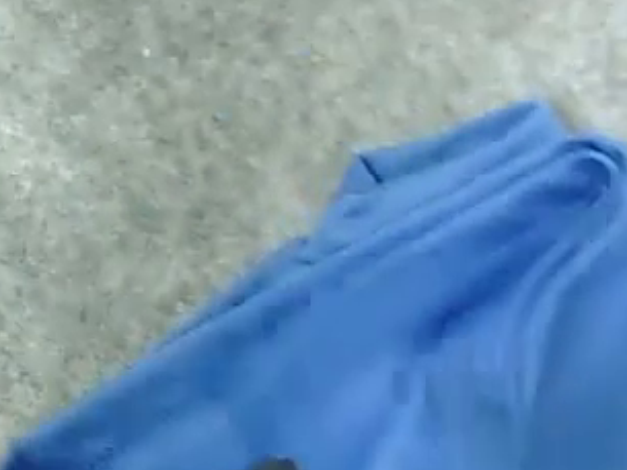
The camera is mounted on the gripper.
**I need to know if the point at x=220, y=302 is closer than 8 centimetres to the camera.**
No

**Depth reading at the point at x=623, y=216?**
Close to 19.0 centimetres.

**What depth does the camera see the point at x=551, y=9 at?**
It's 20.3 centimetres away.

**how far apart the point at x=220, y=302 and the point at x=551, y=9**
My estimate is 9.5 centimetres.

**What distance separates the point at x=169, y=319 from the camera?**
Roughly 20.4 centimetres from the viewpoint.

